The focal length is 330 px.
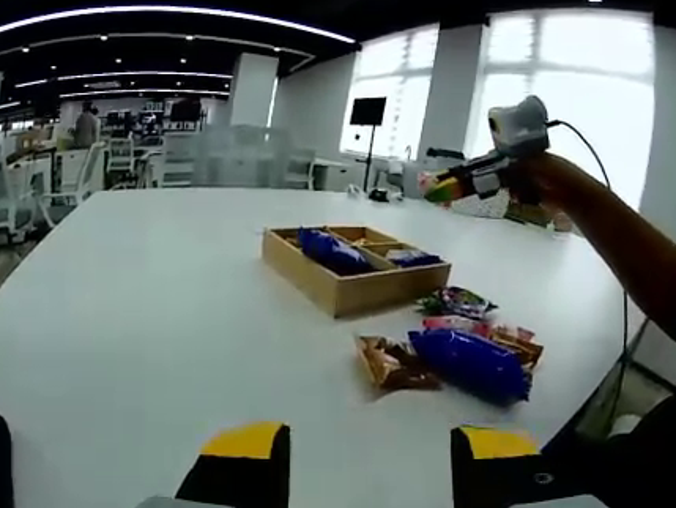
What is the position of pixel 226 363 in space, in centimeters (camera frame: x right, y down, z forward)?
(-9.6, 9.0, 25.7)

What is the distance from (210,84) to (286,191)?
19.186 feet

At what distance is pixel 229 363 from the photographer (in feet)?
0.84

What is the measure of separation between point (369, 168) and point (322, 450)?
3769mm

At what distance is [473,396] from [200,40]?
19.988 feet

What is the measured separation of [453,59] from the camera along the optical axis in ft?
9.40

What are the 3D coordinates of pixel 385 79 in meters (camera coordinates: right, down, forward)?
(0.576, -2.298, 3.892)

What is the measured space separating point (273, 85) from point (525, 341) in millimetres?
5937

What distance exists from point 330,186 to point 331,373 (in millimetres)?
3436

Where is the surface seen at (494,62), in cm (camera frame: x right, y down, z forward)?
(143.7, -186.9, 252.4)

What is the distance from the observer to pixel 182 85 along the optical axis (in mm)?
5330

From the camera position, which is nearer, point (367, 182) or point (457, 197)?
point (457, 197)

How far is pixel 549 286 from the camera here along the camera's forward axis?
578 millimetres

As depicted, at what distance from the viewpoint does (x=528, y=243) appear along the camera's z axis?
981 mm

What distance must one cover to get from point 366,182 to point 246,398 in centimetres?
377.3

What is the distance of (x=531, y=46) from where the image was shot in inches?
84.35

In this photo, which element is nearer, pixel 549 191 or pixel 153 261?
pixel 549 191

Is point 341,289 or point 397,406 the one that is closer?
point 397,406

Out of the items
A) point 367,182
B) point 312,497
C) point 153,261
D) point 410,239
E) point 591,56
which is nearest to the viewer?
point 312,497

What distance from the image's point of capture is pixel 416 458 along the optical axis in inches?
7.28

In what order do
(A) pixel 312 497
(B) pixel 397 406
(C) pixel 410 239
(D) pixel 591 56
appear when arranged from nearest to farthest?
(A) pixel 312 497 < (B) pixel 397 406 < (C) pixel 410 239 < (D) pixel 591 56

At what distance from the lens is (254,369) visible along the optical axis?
0.841 ft

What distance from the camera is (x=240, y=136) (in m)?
1.41
